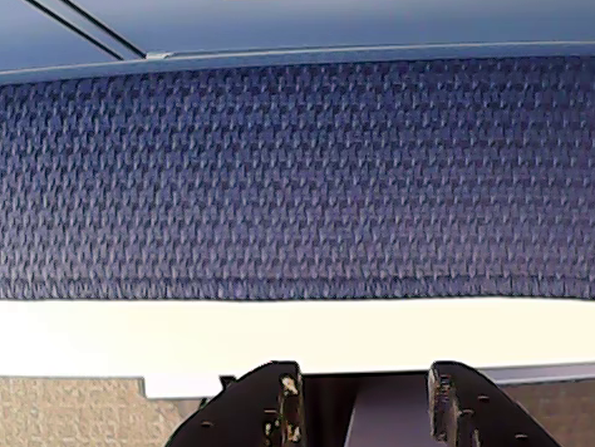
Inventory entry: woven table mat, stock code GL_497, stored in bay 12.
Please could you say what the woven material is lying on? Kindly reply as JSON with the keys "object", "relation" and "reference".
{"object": "woven material", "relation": "on", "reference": "pale surface"}
Depth reading at the blue mat located at (329, 170)? Roughly is fine.
About 291 mm from the camera.
Tell me how far into the scene point (92, 124) sits, measured from the camera. Roughly is fine.
303 mm, roughly.
Point (188, 165) and the blue mat located at (329, 170): distance? Roughly is fine.
Around 51 mm.
the depth at point (74, 216)? Roughly is fine.
I'd estimate 305 mm.
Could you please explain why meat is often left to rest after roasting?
Resting lets the juices settle back through the meat, so less is lost when it is carved.
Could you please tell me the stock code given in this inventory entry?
GL_497
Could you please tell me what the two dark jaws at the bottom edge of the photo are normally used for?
Gripping and holding objects
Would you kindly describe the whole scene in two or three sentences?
A wide piece of blue woven material stretches across the view, lying on a pale, light-coloured surface. Two dark gripper fingers reach in from the bottom edge. A tan, textured area shows in the lower corners, and a smooth bluish surface runs along the top.
